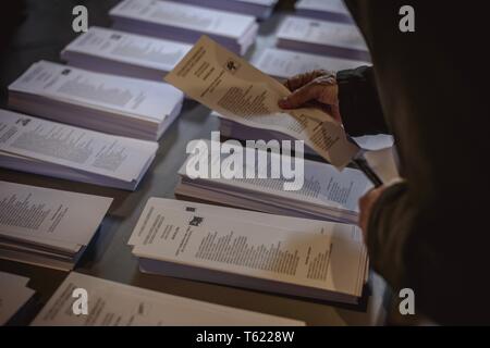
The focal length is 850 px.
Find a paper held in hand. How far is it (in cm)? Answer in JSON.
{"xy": [256, 99], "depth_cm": 105.7}
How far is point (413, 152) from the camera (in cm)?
81.0
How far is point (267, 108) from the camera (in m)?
1.05
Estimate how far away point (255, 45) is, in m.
1.38
